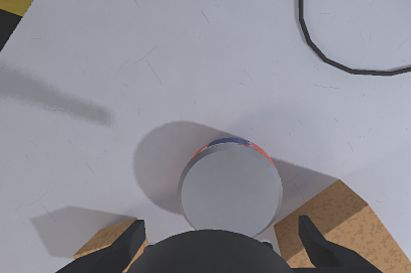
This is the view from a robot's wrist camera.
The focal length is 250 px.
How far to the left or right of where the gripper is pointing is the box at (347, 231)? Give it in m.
Right by 0.09 m

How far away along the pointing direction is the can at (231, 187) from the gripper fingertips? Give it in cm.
Approx. 6 cm

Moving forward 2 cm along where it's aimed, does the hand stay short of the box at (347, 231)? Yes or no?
Yes

